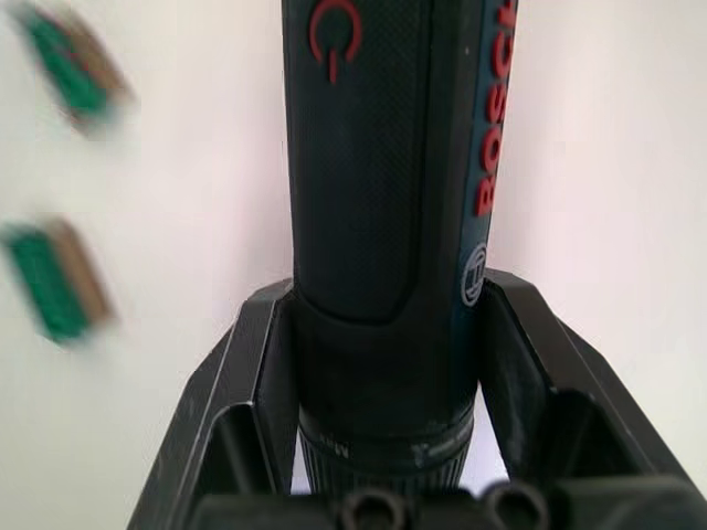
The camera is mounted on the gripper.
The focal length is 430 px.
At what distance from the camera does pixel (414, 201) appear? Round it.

6 cm

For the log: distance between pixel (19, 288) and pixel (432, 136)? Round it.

19 cm

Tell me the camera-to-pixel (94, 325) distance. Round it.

15 cm

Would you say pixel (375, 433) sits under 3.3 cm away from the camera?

Nope

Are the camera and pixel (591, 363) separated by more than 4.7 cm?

Yep

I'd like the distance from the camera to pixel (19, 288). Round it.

17 cm

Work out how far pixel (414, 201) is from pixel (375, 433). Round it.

4 cm

